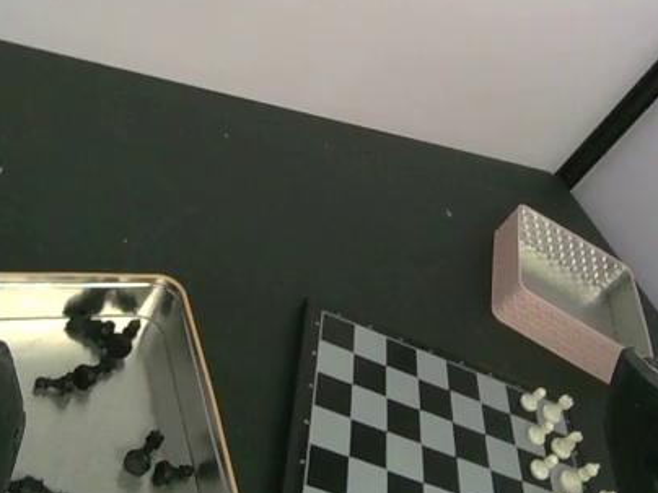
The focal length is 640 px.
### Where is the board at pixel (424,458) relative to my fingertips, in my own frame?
right by 8.2 cm, down by 34.4 cm, forward by 27.8 cm

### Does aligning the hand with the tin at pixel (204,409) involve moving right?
no

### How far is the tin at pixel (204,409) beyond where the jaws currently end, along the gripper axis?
22.8 cm

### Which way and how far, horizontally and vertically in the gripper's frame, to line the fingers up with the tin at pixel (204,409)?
left by 7.3 cm, down by 24.3 cm

